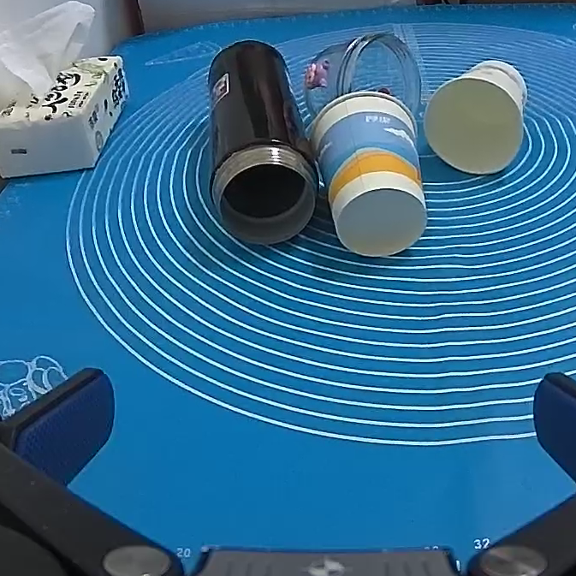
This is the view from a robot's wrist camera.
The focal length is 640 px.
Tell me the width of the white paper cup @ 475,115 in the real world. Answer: Roughly 6.8cm
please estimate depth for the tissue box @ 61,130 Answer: Roughly 47.4cm
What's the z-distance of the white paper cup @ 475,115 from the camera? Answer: Roughly 41.9cm
